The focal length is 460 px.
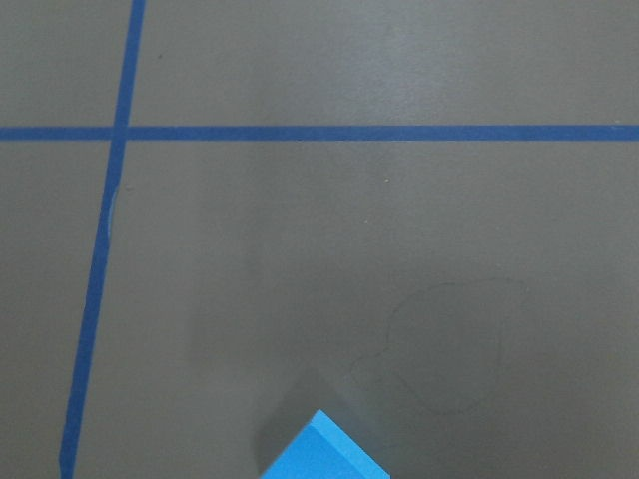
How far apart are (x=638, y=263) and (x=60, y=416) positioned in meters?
0.341

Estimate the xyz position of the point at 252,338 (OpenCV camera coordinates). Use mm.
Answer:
(-39, 58, 266)

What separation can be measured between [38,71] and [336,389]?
29.1 centimetres

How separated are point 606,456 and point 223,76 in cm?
31.5

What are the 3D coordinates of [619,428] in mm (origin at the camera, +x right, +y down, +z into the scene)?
(159, 101, 243)

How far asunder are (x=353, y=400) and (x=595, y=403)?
0.425ft

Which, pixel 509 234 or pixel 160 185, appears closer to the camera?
pixel 509 234

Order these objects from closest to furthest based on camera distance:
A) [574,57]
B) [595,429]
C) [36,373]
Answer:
[595,429], [36,373], [574,57]

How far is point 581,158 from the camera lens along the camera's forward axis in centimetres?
27.6

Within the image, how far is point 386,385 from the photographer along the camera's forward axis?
25.5 centimetres

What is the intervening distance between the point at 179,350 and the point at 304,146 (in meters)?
0.144

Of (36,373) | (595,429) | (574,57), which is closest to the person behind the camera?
(595,429)

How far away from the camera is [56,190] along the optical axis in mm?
295

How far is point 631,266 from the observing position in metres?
0.261

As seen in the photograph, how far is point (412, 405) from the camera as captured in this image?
9.92 inches

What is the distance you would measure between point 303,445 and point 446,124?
0.663 ft

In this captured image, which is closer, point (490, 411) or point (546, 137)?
point (490, 411)

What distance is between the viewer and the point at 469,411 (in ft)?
0.818

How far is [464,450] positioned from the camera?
24.5 cm

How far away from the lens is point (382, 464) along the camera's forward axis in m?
0.246

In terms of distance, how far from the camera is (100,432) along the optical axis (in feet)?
0.852

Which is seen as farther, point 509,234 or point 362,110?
point 362,110

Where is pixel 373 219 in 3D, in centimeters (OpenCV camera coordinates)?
(3.3, -1.1, 27.6)
